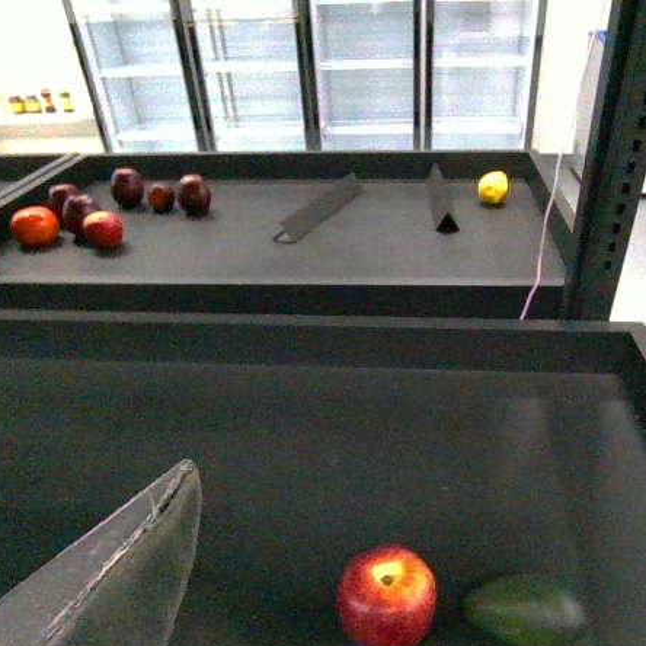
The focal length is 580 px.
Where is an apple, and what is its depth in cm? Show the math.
Pixel: (386, 597)
Edge pixels: (339, 616), (435, 584)
Span in pixels = √((435 − 339)² + (616 − 584)²) = 101 px
Real span ≈ 8.2 cm
Depth = focal length × real span / span in pixels = 580 × 8.2 / 101 = 47.1 cm
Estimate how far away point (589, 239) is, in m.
0.751
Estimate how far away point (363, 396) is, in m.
0.767
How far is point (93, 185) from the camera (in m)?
1.501
